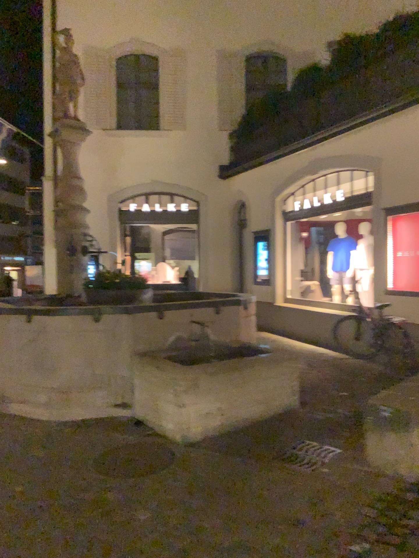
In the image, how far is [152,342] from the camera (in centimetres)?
491

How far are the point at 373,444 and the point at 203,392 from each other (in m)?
1.44

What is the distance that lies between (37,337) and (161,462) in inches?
75.1

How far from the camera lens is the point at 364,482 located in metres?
3.18

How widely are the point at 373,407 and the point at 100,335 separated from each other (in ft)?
8.69

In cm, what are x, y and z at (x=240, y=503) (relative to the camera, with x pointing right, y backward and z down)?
(20, -296, 147)

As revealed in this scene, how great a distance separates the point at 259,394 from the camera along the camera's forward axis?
433 cm

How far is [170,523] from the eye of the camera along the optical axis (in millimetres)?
2773

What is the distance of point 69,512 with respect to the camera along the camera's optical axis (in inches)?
115

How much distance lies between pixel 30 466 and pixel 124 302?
1751 millimetres

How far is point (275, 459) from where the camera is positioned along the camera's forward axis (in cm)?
359

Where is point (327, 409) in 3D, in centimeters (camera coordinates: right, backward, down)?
(114, -449, 132)

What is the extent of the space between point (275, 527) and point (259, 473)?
26.8 inches

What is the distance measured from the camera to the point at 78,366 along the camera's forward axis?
468cm

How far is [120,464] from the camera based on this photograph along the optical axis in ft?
11.6

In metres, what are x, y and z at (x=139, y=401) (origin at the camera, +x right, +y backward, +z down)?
(-0.63, -4.29, 1.18)

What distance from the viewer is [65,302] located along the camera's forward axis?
4.71 m
